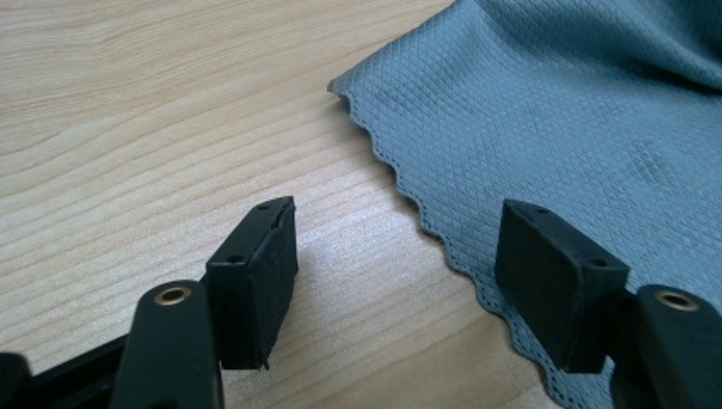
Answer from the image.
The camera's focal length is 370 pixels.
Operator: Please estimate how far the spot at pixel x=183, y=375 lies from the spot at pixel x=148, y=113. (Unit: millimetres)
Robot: The distance is about 120 millimetres.
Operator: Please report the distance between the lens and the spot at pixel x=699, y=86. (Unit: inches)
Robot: About 5.8 inches.
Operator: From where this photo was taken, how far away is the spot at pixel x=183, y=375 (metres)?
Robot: Somewhere near 0.049 metres.
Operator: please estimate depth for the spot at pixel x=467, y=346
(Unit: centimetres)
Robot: The camera is 9.7 centimetres from the spot at pixel x=467, y=346.
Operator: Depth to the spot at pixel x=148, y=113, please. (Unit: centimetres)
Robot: Its depth is about 13.8 centimetres.
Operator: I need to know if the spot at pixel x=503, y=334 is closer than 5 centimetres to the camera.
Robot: no
